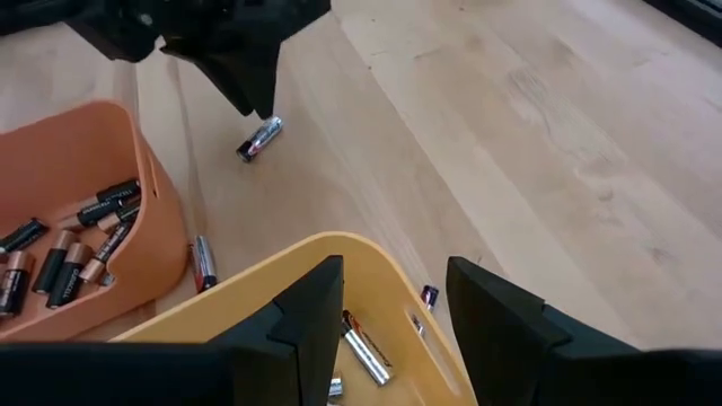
(1) Give the depth of the surface at (x=349, y=257) relative to the camera.
Solution: 19.5 centimeters
(2) What's the z-distance of the surface at (x=148, y=249) from the camera?
Solution: 23.0 centimeters
(3) How far back from the lens is the surface at (x=78, y=360)?
Solution: 3.5 centimeters
(4) Depth estimate for the surface at (x=105, y=72), please.
Solution: 41.7 centimeters
(5) how far away is the surface at (x=287, y=267) from the camera in this shot
Solution: 18.9 centimeters
(6) In three-dimensional space, how far apart are the surface at (x=78, y=360) and the surface at (x=148, y=249)?
Solution: 22.4 centimeters
